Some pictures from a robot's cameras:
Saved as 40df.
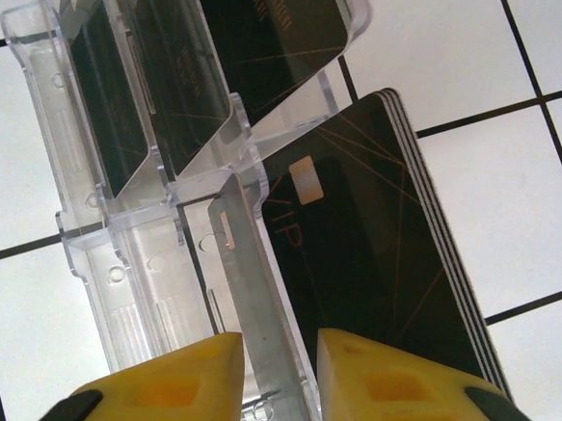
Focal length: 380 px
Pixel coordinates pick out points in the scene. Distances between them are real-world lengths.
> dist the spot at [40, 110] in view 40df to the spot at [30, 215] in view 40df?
approx. 5.1cm
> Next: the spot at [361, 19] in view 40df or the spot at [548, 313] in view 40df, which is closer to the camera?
the spot at [361, 19] in view 40df
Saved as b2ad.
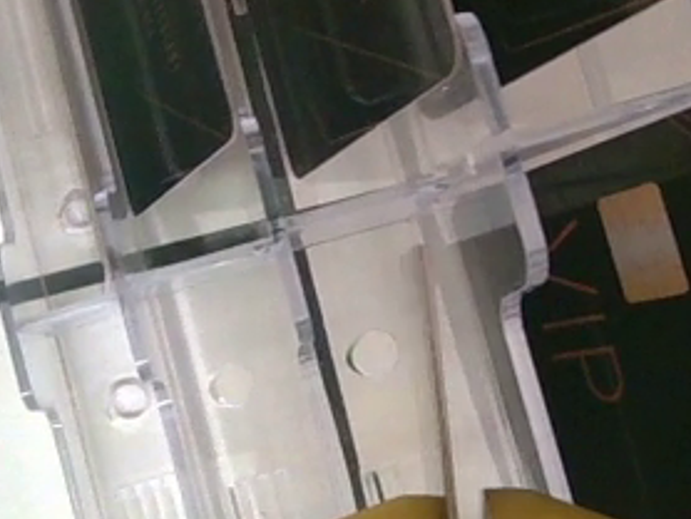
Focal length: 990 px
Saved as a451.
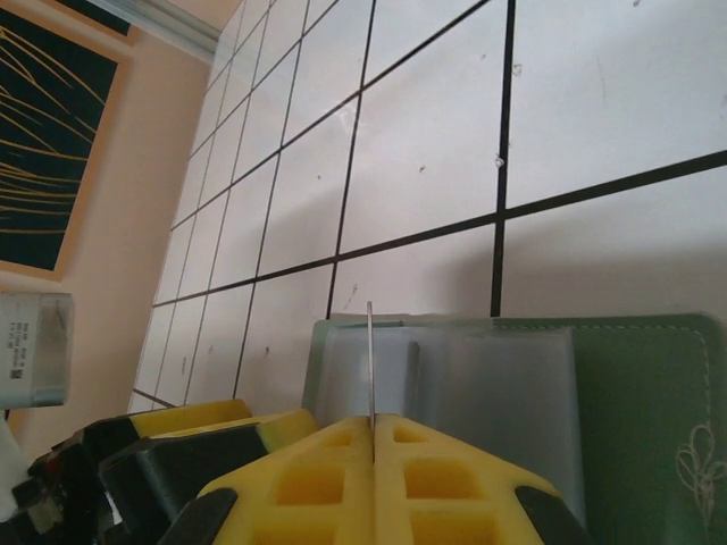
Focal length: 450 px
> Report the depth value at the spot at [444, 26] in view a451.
approx. 20.5cm
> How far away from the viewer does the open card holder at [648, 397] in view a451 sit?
approx. 10.2cm
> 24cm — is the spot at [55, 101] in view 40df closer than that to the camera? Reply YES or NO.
YES
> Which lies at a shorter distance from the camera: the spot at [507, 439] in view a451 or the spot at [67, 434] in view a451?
the spot at [507, 439] in view a451
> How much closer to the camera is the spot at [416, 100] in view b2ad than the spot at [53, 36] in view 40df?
8.5cm
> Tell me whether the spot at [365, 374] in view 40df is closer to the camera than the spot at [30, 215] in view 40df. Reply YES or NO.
YES
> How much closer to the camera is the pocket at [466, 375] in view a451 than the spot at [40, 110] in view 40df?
3.8cm
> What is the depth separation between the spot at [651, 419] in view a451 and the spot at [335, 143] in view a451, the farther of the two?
approx. 16.2cm
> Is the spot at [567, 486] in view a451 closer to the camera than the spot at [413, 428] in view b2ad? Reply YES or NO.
YES
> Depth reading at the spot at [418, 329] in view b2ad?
approx. 18.3cm
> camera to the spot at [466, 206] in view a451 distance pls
approx. 16.6cm
